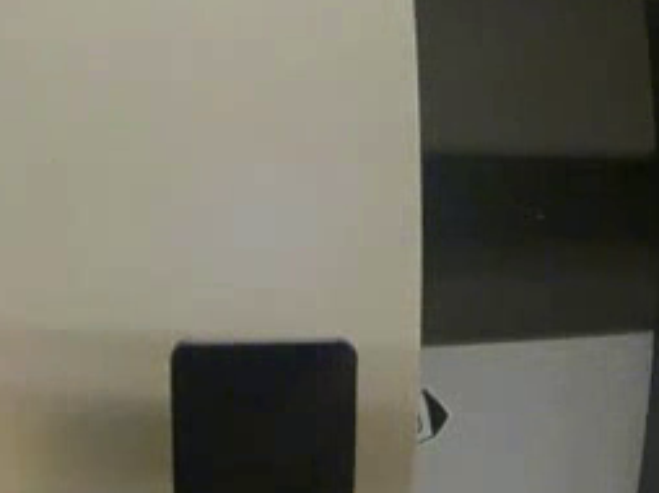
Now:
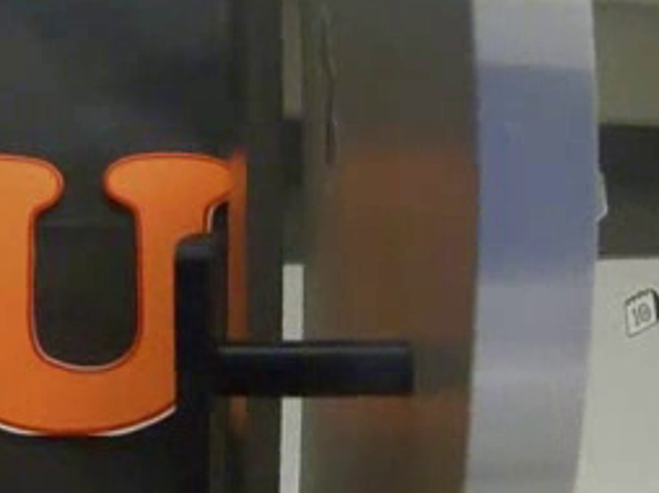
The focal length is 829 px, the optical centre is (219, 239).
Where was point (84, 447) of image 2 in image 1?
out of view
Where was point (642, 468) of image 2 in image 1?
out of view
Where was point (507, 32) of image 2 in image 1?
moved
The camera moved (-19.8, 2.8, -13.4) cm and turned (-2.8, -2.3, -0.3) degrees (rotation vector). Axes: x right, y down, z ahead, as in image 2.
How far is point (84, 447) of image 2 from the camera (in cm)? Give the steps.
In image 1: out of view, so can't triangulate
Estimated depth: about 74.0 cm
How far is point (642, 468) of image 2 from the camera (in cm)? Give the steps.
In image 1: out of view, so can't triangulate
Estimated depth: about 60.8 cm
